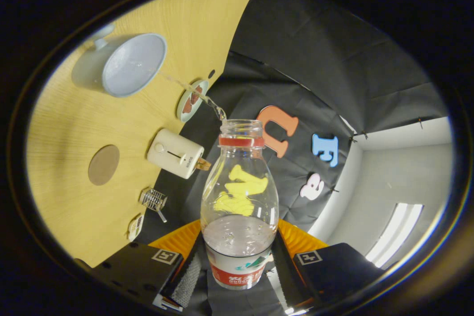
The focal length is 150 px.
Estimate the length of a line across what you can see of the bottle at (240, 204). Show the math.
True size ≈ 5.4 cm
Endpoints: (201, 204), (278, 204)
Size in the image = 278 - 201 = 77 px
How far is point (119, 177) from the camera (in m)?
0.286
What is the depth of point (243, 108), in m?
0.839
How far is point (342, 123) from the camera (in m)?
1.098
